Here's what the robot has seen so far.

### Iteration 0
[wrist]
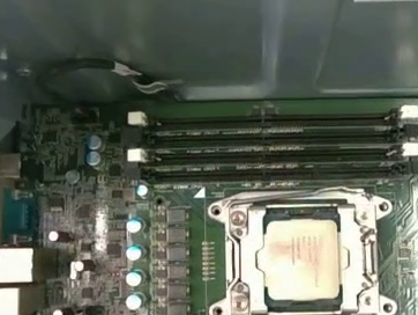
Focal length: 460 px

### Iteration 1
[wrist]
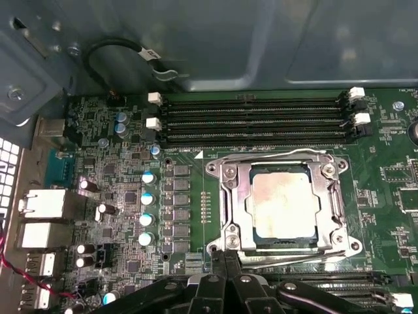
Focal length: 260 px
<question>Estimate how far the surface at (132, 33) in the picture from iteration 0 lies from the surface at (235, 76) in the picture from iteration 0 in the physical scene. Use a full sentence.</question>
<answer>A straight line from the surface at (235, 76) in the picture from iteration 0 to the surface at (132, 33) in the picture from iteration 0 would be 65 millimeters long.</answer>

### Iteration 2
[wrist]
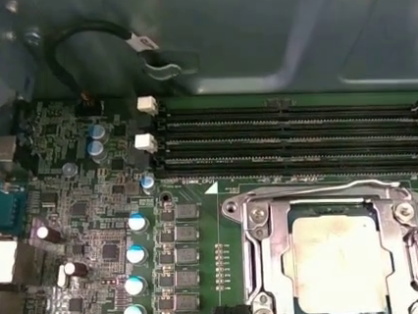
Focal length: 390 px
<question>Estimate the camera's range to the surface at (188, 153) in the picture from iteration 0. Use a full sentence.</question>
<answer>The z-distance from the camera to the surface at (188, 153) in the picture from iteration 0 is 262 millimeters.</answer>
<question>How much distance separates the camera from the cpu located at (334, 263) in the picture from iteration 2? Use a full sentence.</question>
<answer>The z-distance from the camera to the cpu located at (334, 263) in the picture from iteration 2 is 173 millimeters.</answer>
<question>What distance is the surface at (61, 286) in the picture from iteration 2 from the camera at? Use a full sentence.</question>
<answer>Along the camera's viewing axis, the surface at (61, 286) in the picture from iteration 2 is 178 millimeters out.</answer>
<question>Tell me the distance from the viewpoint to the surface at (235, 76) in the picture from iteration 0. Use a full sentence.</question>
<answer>From the look of it, the surface at (235, 76) in the picture from iteration 0 is 243 millimeters from the camera.</answer>
